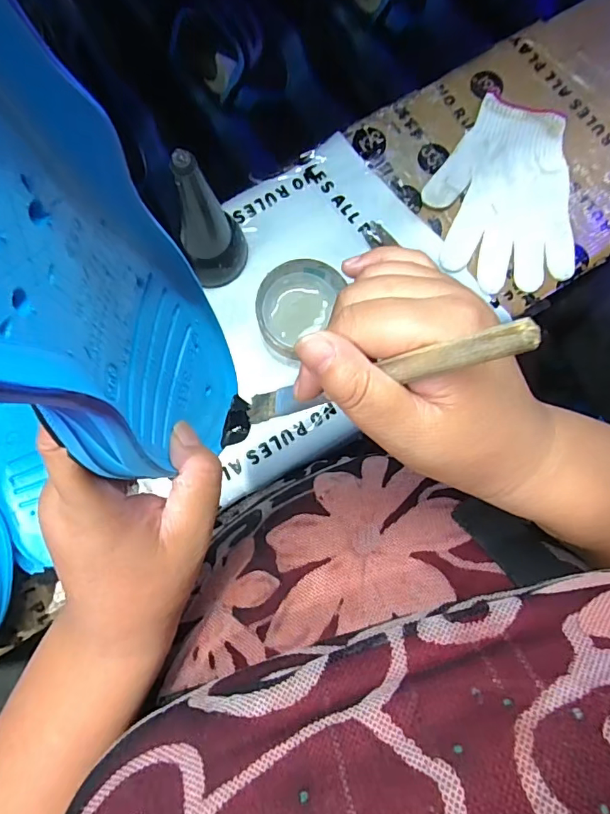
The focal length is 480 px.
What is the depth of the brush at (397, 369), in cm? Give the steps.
Edges: (249, 408), (541, 331)
Physical size parallel to the image plane ≈ 12.9 cm
Size in pixels = √((541 - 249)² + (408 - 331)²) = 302 px
Distance = focal length × physical size / size in pixels = 480 × 12.9 / 302 = 20.5 cm
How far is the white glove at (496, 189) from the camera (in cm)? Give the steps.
Edges: (490, 92), (490, 295)
Physical size parallel to the image plane ≈ 20.3 cm
Size in pixels = 295 - 92 = 203 px
Distance = focal length × physical size / size in pixels = 480 × 20.3 / 203 = 48.0 cm
